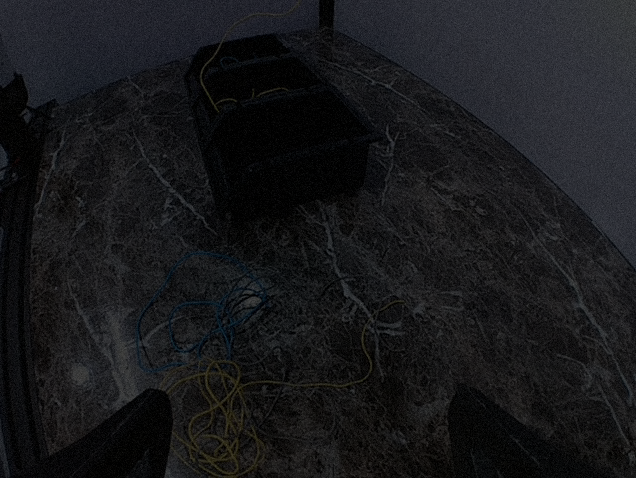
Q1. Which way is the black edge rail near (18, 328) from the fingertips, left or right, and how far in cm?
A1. left: 32.5

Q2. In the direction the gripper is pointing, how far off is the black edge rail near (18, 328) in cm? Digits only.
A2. 14.3

